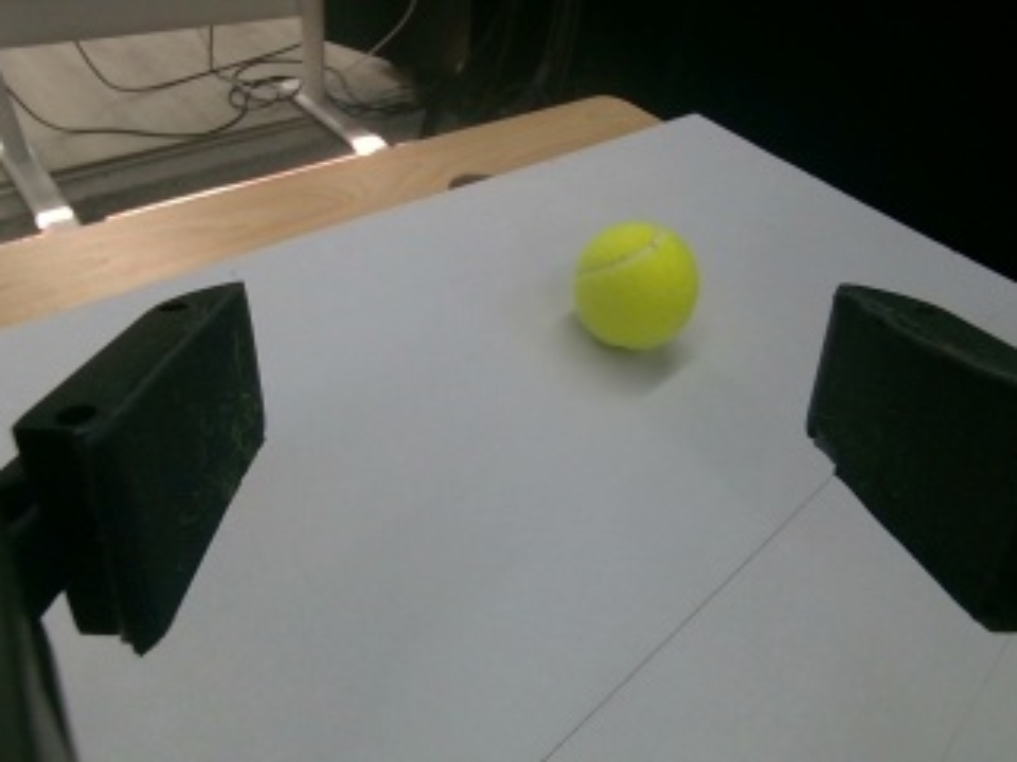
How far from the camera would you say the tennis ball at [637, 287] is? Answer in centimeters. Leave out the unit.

33.8

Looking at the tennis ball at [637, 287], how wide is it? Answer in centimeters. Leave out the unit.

6.2

